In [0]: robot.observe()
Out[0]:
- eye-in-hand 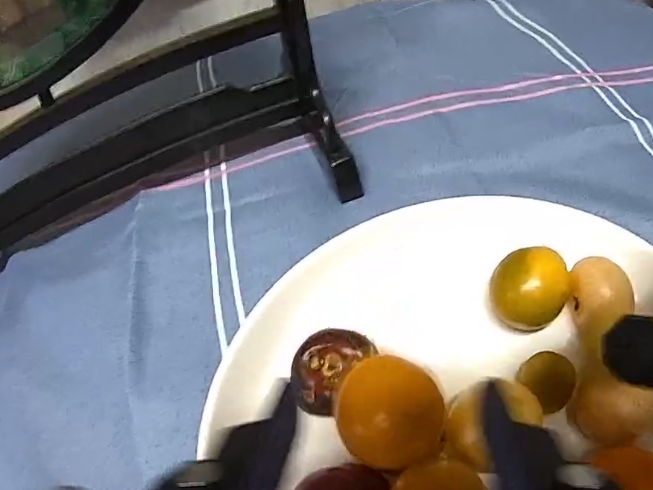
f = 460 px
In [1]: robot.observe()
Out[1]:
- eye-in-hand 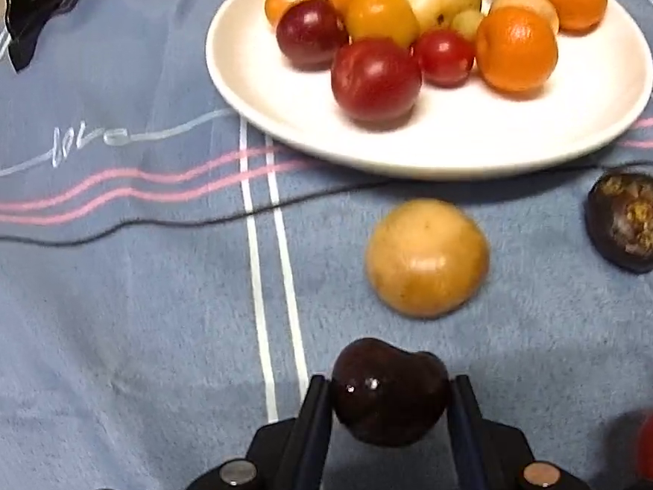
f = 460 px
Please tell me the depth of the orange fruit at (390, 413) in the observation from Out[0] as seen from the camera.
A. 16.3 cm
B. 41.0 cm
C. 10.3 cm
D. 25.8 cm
A
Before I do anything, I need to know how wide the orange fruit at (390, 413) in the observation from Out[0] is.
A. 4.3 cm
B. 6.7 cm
A
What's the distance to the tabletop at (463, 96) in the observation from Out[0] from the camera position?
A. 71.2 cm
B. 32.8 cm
B
